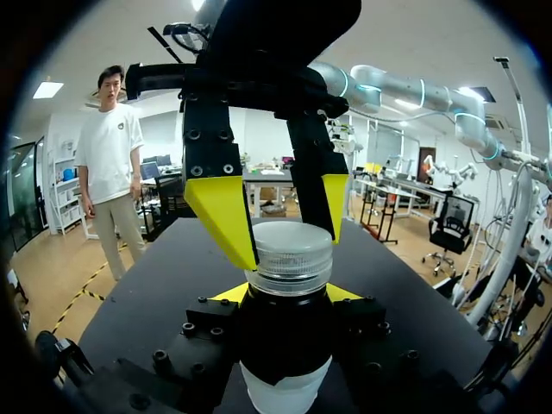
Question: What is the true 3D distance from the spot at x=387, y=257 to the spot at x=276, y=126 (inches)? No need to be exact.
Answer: 171 inches.

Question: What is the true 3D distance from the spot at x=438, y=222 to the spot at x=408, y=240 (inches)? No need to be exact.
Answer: 33 inches.

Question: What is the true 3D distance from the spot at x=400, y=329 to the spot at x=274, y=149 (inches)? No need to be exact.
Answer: 175 inches.

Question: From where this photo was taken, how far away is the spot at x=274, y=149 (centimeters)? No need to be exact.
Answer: 428 centimeters.

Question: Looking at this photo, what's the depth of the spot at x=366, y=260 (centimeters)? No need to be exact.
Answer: 41 centimeters.

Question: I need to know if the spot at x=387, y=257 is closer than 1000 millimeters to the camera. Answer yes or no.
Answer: Yes.

